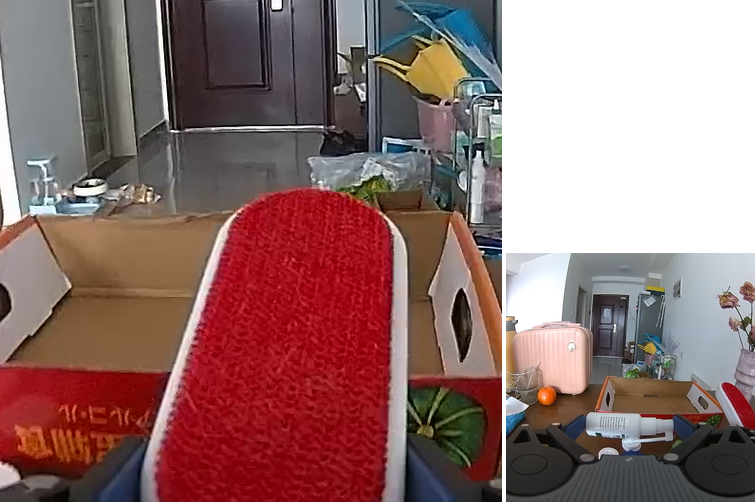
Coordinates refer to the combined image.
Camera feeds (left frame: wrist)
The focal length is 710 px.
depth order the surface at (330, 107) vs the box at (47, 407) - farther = surface at (330, 107)
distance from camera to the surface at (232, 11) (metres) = 4.55
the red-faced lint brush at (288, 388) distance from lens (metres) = 0.14
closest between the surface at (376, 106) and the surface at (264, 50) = surface at (376, 106)
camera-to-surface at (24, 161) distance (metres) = 2.95
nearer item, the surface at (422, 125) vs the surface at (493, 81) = surface at (493, 81)
